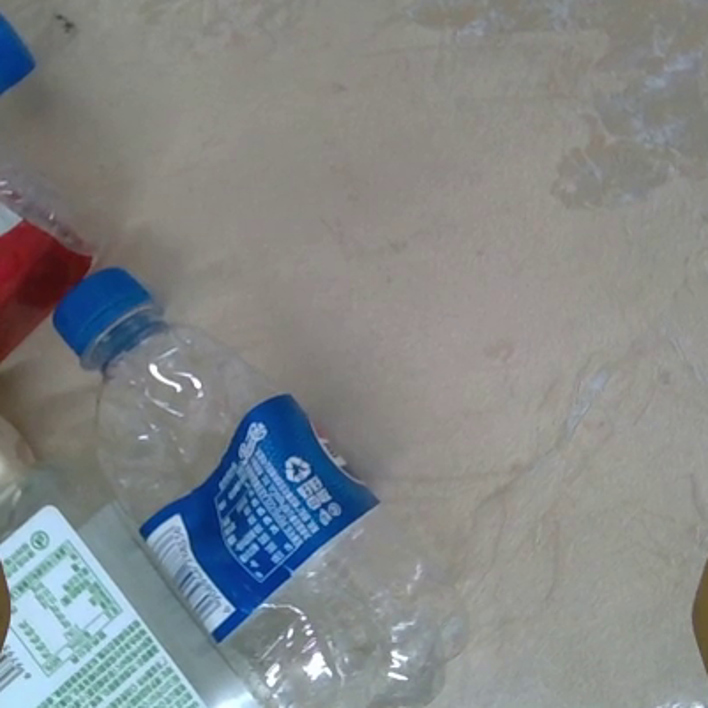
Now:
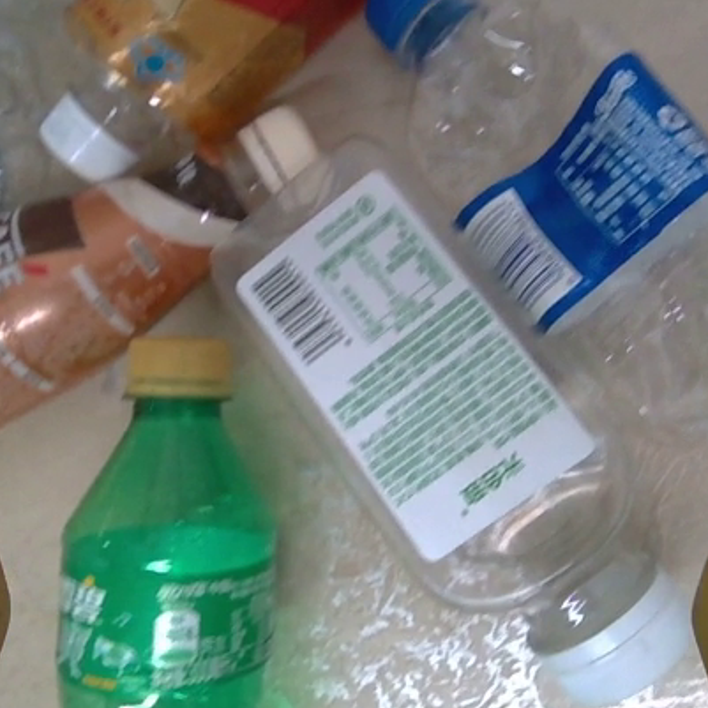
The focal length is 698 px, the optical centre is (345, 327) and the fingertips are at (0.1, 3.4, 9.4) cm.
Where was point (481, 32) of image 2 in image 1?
[147, 365]
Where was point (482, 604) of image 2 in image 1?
out of view
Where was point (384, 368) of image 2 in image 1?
[61, 700]
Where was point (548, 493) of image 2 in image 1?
out of view
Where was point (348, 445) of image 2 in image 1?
out of view
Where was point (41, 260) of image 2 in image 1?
out of view
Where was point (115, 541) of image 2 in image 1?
out of view
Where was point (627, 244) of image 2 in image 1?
[265, 584]
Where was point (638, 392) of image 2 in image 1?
out of view
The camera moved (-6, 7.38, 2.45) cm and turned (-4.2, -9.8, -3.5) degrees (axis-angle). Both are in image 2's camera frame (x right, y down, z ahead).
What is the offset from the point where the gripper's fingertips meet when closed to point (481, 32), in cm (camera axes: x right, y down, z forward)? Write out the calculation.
Same point in image 1: (147, 365)
Lens distortion: small
With the camera's turn undone = (147, 365) rotated by (4.2, 9.8, 3.5) degrees = (271, 305)
Shift in y = 305 - 32 = 273 px
Pixels from centre = 305 - 327 = -22 px
Depth = (focal length × move down - pixels from centre × move ahead) / shift = (698 × 7.38 - (-22) × 2.45) / 273 = (5151.24 - (-53.9)) / 273 = 5205.14 / 273 = 19.1 cm
Right of the camera = (x - centre x) × depth / focal length = (481 - 345) × 19.1 / 698 = 3.7 cm
Down from the camera = (y - centre y) × depth / focal length = (32 - 327) × 19.1 / 698 = -8.1 cm
From the fingertips = (right, down, depth) - fingertips = (3.7, -8.1, 19.1) - (0.1, 3.4, 9.4) = (3.6, -11.5, 9.7) cm
If I closed now, would that point be between the fingertips? no
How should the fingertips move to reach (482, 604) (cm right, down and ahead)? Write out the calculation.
Same point in image 1: out of view, so can't triangulate
Depth ≈ 17.6 cm
Right of the camera = (x - centre x) × depth / focal length = (482 - 345) × 17.6 / 698 = 3.5 cm
Down from the camera = (y - centre y) × depth / focal length = (604 - 327) × 17.6 / 698 = 7.0 cm
From the fingertips = (right, down, depth) - fingertips = (3.5, 7.0, 17.6) - (0.1, 3.4, 9.4) = (3.4, 3.6, 8.2) cm
If I closed now, would that point be between the fingertips? no
